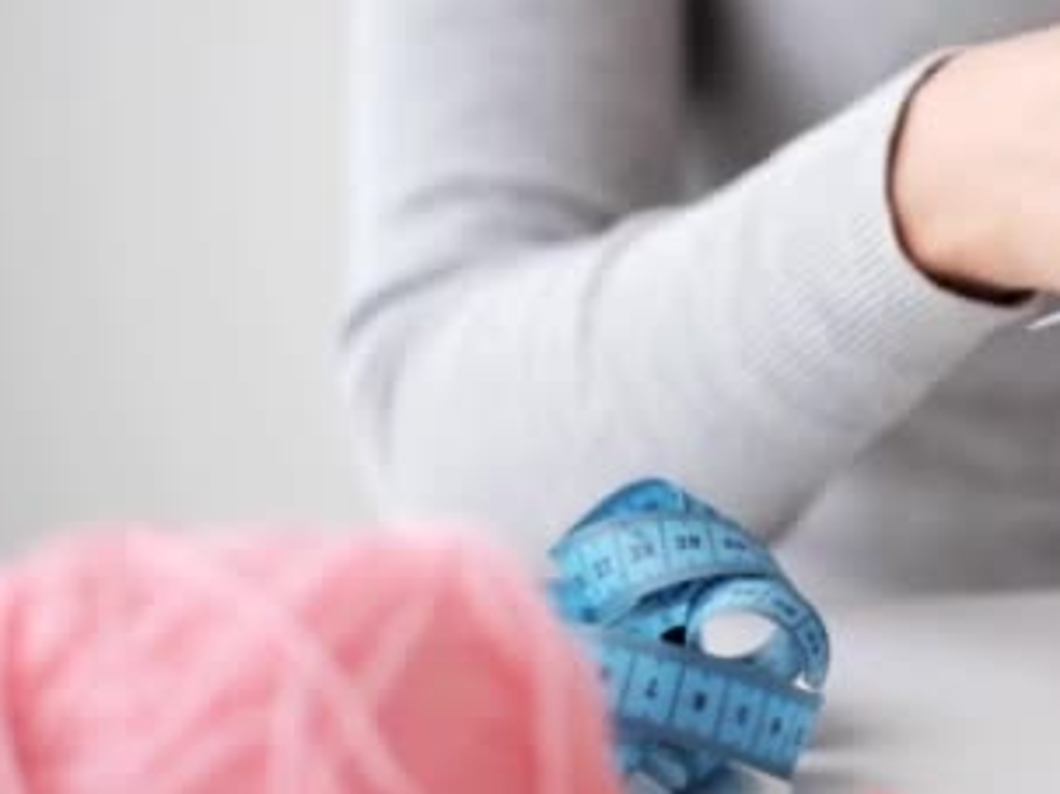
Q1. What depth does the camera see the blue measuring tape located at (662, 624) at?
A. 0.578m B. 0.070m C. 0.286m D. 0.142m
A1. A. 0.578m

